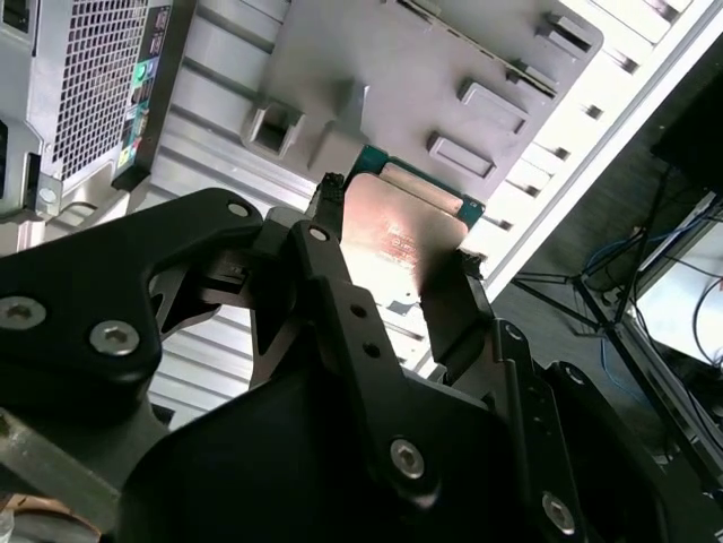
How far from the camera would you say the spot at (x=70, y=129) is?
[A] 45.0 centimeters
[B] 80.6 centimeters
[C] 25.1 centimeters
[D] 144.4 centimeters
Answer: C
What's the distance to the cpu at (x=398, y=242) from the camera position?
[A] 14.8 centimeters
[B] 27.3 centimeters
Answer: A
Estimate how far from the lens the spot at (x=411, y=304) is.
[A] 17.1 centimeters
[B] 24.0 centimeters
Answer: A
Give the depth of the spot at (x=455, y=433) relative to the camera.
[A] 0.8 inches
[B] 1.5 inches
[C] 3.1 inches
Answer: C
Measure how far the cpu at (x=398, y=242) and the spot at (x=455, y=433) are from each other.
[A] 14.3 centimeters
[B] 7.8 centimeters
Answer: B
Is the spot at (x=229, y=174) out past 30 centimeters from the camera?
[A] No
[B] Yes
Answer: B
